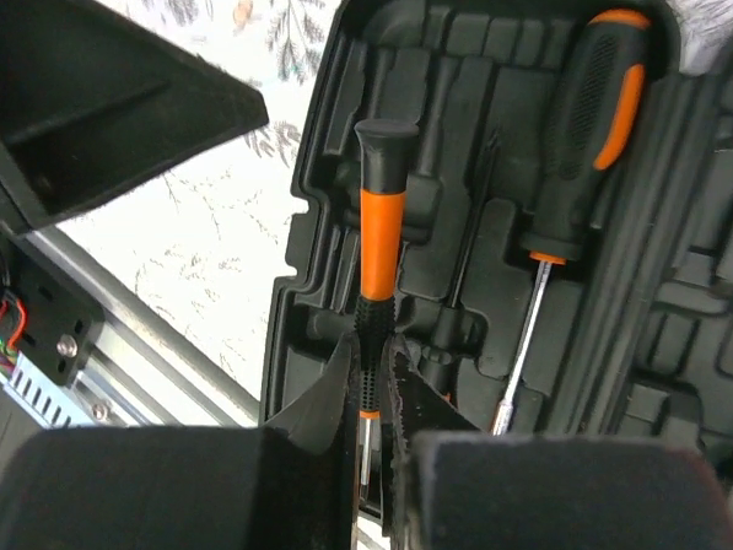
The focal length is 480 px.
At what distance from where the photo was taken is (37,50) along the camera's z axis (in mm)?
122

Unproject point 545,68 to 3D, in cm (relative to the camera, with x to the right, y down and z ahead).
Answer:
(7.7, -8.9, 20.5)

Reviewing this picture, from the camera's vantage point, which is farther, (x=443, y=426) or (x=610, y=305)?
(x=610, y=305)

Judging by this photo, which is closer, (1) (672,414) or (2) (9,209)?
(2) (9,209)

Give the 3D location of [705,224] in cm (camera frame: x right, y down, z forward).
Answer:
(13.2, -2.0, 18.3)

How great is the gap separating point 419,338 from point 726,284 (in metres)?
0.13

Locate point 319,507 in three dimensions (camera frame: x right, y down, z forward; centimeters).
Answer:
(-0.5, 2.4, 4.9)

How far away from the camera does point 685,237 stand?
7.14 inches

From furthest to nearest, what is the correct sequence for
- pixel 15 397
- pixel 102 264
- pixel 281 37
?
1. pixel 15 397
2. pixel 102 264
3. pixel 281 37

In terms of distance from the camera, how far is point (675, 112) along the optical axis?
174 millimetres

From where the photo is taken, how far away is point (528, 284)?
20.6cm

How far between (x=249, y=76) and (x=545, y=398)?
22.5cm

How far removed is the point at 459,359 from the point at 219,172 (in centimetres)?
17.2

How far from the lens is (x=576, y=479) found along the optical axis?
0.102ft

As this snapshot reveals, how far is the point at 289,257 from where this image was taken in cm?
23.3

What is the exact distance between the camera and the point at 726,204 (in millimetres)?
180

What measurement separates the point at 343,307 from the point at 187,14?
0.19 meters

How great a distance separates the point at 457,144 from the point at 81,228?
25.9 cm

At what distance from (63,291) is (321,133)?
220 millimetres

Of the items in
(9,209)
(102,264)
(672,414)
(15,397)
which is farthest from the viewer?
(15,397)

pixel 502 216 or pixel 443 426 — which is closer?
pixel 443 426

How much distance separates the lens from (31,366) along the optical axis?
0.35m

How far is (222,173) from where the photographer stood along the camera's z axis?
0.919 feet
